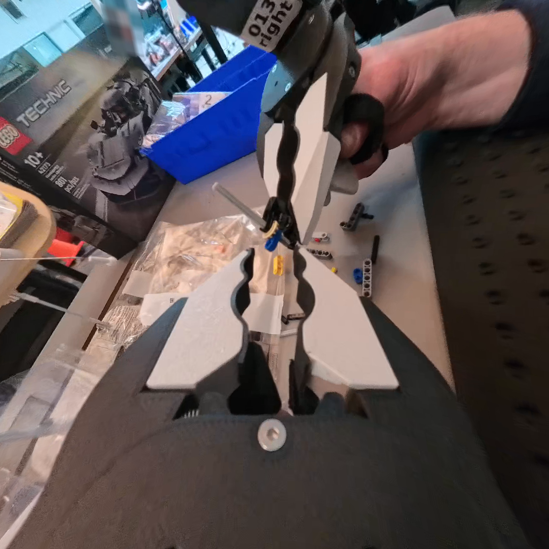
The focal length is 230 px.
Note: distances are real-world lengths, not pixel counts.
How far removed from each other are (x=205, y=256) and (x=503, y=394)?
1.001ft

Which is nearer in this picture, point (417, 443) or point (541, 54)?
point (417, 443)

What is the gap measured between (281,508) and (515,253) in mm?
203

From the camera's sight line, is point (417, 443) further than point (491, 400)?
No

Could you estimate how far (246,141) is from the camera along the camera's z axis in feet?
1.421

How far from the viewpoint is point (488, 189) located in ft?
0.599

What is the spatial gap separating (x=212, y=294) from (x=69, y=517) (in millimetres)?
66

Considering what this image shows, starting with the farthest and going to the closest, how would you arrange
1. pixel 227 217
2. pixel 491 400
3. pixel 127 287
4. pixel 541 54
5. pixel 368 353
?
pixel 127 287 → pixel 227 217 → pixel 541 54 → pixel 491 400 → pixel 368 353

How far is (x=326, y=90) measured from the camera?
13.6 centimetres

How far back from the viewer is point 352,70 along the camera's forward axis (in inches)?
5.25

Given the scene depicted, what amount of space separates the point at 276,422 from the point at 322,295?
0.053 m

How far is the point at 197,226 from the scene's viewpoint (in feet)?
1.089

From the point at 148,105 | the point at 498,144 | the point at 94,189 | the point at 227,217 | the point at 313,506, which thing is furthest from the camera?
the point at 148,105

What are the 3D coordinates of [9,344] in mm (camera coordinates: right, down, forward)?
(-1055, 278, 918)

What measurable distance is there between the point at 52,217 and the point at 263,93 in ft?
0.843

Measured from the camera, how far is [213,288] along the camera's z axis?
0.323ft

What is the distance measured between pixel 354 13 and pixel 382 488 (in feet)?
6.227

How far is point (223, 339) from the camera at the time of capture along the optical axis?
2.97 inches

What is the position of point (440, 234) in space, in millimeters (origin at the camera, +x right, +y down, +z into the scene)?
(136, -33, 190)

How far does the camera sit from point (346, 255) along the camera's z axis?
0.240 m

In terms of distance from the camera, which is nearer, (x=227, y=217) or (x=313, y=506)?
(x=313, y=506)

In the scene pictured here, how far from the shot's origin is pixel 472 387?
0.137 m

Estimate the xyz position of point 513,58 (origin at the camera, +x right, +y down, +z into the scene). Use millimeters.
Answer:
(175, -159, 169)
